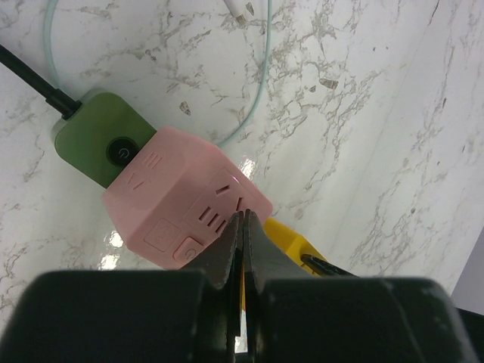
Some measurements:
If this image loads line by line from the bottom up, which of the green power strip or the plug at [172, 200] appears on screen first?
The plug
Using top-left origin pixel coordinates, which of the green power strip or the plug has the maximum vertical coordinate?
The plug
